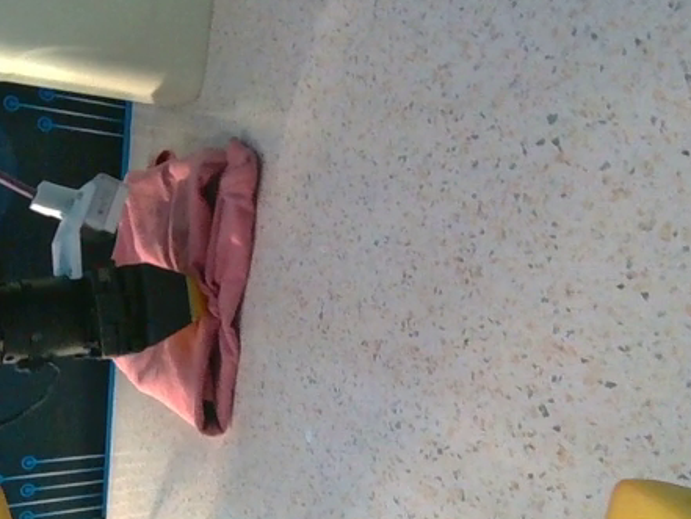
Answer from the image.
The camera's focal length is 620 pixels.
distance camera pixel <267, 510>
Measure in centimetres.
Roughly 38.7 cm

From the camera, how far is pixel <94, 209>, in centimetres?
Roughly 42.2 cm

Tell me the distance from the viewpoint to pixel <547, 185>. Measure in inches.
Roughly 8.9 in

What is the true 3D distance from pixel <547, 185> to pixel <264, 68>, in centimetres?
Roughly 26.3 cm

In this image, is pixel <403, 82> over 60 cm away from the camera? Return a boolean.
False

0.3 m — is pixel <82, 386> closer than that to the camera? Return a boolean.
False

